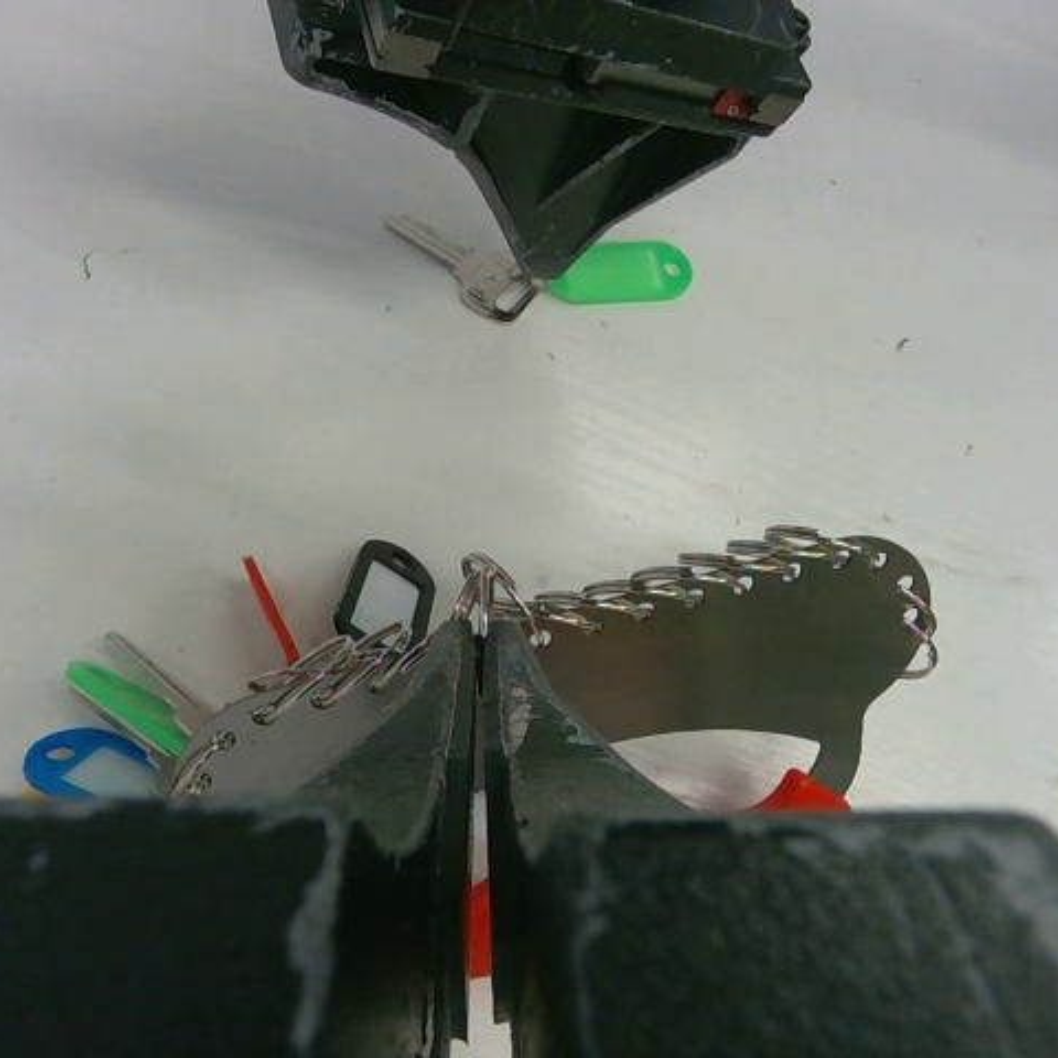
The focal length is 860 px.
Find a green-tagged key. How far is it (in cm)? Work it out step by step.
Location: (616, 274)
Endpoints: (619, 244), (622, 301)
Size in the image = √((622 − 619)² + (301 − 244)²) = 57 px
Physical size ≈ 1.8 cm
Distance = focal length × physical size ÷ size in the image = 860 × 1.8 ÷ 57 = 27.2 cm
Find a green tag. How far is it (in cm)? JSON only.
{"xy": [135, 706], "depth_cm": 20.0}
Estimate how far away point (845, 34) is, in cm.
32.7
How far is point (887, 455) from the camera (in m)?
0.255
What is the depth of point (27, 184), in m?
0.256
